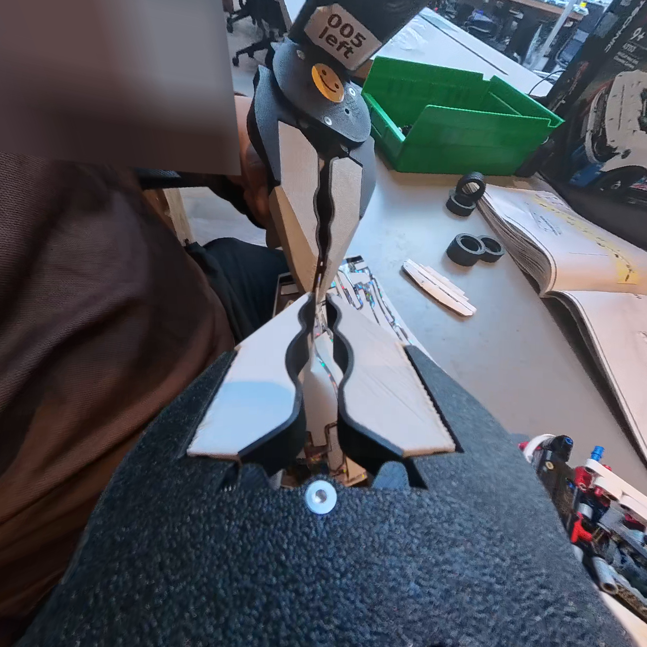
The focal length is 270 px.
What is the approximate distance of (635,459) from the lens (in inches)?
9.91

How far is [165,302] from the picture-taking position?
0.227m

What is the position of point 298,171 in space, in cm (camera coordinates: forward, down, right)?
(15.5, -8.7, -1.4)

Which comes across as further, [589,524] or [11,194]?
[589,524]

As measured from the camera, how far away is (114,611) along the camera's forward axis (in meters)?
0.039

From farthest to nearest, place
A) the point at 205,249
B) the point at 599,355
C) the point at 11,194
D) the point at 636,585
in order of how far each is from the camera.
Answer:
1. the point at 205,249
2. the point at 599,355
3. the point at 636,585
4. the point at 11,194

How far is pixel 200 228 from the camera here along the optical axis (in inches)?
50.35

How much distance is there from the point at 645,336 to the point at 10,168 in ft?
1.962

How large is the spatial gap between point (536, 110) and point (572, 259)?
353 millimetres

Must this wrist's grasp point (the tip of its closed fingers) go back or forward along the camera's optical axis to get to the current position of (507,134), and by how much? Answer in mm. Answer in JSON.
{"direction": "forward", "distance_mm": 308}

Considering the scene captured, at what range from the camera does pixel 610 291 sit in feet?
1.210

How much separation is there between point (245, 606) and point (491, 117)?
595 millimetres

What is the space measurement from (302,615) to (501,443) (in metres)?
0.055

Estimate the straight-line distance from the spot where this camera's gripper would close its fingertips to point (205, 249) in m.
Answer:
0.335

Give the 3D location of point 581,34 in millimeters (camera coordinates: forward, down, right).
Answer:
(2328, -2475, 2215)

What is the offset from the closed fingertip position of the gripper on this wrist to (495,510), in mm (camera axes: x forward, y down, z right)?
(-99, 51, 34)

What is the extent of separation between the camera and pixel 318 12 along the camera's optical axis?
15.1 centimetres

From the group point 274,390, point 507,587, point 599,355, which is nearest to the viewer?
point 507,587

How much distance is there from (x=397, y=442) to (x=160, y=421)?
60 mm

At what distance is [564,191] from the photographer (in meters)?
0.532

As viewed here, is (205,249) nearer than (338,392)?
No

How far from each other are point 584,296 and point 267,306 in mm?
407

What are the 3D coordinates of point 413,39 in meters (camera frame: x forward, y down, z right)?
(0.662, -0.691, 0.221)

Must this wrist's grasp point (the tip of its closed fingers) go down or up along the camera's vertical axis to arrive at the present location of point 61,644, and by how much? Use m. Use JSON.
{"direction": "down", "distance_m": 0.057}

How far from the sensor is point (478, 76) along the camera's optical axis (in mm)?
558

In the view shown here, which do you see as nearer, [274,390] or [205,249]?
[274,390]

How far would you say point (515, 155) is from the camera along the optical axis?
1.657 feet
